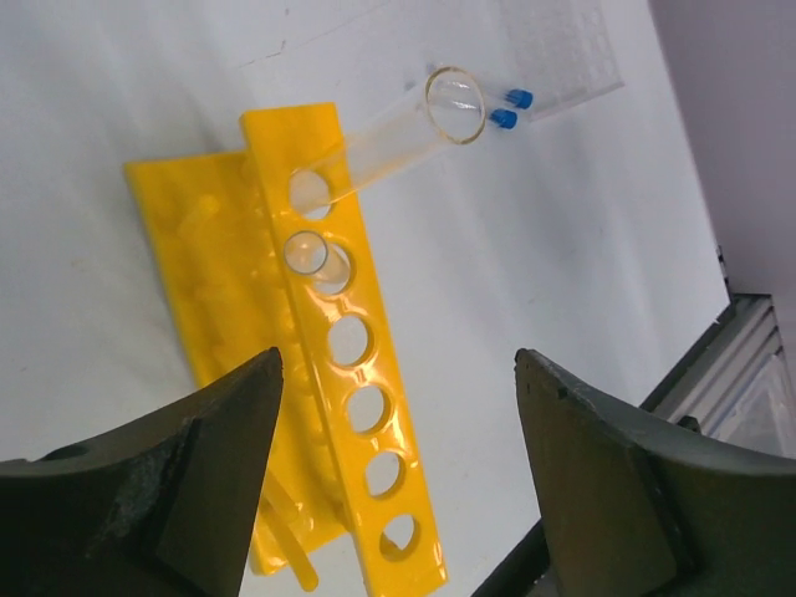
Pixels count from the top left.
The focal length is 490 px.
Tell me the sideways distance I'd have to cover to line up with the yellow holed plastic tube rack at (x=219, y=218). No need to be exact. Reply in plain English.
Answer:
Measured left/right from the fingertips, the yellow holed plastic tube rack sits 9 cm left.
How much approach distance remains between the fingertips and the yellow holed plastic tube rack? No need to be exact. Reply in plain English.
Answer:
Measured along the approach axis, the fingertips are short of the yellow holed plastic tube rack by 11 cm.
